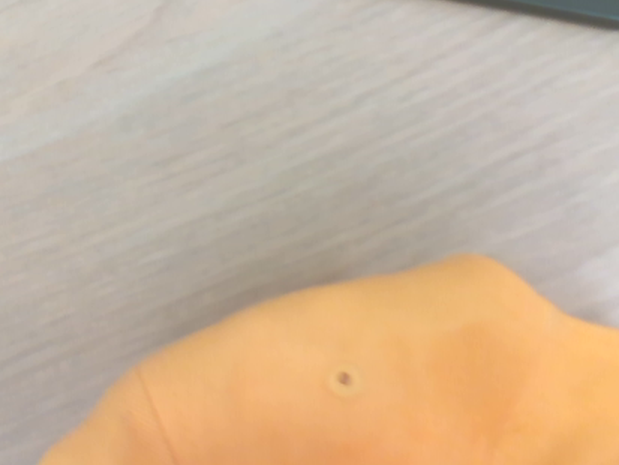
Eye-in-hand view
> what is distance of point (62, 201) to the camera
11.2 in
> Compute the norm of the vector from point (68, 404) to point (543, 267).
5.9 in
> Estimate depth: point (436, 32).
11.0 in
